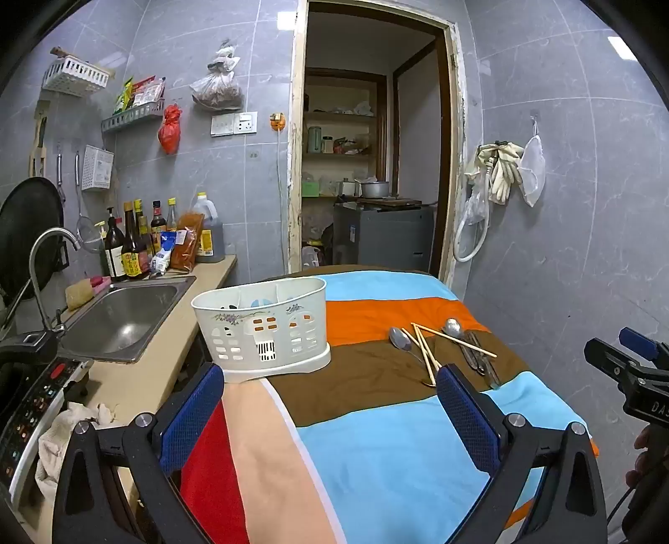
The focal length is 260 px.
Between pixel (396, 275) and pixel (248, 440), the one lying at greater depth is pixel (396, 275).
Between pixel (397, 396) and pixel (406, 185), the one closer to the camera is pixel (397, 396).
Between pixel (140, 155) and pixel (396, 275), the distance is 106cm.
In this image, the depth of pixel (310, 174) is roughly 210cm.
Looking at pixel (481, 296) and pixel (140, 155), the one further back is pixel (481, 296).
